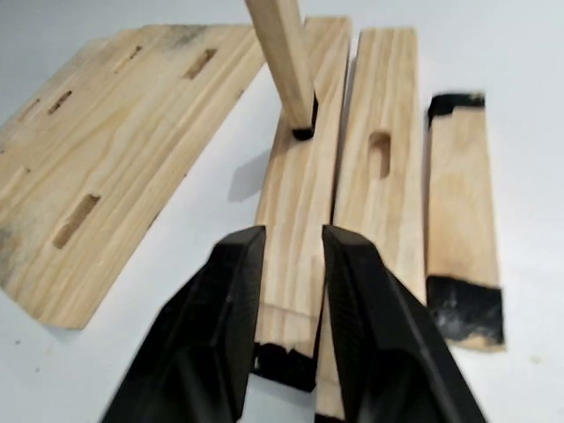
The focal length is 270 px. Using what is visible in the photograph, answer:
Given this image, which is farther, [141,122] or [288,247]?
[141,122]

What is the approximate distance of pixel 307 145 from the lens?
15.3 centimetres

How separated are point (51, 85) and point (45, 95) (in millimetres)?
16

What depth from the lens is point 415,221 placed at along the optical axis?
12.1cm

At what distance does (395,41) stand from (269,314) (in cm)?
20.3

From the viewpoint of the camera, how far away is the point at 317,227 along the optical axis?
0.13 meters

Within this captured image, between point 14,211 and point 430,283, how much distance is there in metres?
0.25

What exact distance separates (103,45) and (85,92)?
8.8cm

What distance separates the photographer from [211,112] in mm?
206

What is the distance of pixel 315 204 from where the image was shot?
13.4 centimetres

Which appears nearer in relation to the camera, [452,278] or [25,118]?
[452,278]

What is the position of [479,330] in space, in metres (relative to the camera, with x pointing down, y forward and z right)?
(0.043, 0.106, 0.076)

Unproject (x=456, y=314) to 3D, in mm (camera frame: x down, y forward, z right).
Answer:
(37, 109, 69)

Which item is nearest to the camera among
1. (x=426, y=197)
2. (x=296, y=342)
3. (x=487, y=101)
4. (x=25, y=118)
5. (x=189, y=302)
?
(x=189, y=302)

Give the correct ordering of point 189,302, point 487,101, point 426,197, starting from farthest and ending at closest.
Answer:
1. point 487,101
2. point 426,197
3. point 189,302

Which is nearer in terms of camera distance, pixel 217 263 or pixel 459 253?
pixel 217 263

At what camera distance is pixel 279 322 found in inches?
4.42

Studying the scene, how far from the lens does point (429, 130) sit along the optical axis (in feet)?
0.55

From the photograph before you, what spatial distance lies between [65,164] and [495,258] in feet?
0.87

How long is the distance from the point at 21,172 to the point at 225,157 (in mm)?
152

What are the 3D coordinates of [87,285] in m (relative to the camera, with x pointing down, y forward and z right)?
(0.035, 0.152, -0.113)

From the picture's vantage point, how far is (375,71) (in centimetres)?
17.9

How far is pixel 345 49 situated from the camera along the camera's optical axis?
18.8 centimetres
